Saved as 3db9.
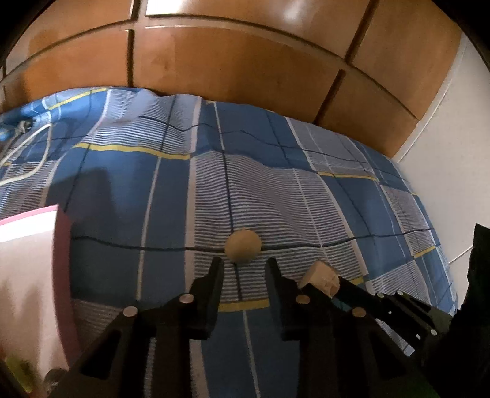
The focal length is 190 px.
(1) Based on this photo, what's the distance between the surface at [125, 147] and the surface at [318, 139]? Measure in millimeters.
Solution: 307 millimetres.
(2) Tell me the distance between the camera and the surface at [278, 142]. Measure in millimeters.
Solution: 261 millimetres.
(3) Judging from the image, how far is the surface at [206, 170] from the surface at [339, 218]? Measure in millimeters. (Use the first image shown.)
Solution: 160 millimetres.
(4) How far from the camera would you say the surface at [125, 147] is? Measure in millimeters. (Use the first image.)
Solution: 171 millimetres.
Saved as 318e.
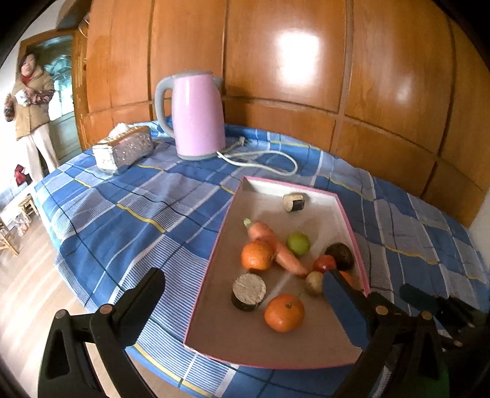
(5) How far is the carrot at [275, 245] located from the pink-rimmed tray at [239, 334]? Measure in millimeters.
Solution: 112 millimetres.
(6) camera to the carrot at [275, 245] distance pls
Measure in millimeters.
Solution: 223 millimetres.
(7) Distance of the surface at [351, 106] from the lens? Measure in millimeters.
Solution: 415 millimetres.
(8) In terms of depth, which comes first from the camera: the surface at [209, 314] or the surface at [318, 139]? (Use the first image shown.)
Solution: The surface at [209, 314].
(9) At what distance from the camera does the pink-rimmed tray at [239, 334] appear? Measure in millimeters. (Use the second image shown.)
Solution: 159 millimetres.
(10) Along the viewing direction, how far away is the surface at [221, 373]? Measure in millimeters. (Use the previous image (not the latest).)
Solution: 93 millimetres.
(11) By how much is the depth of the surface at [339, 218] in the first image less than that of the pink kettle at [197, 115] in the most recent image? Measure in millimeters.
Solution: 214 millimetres.
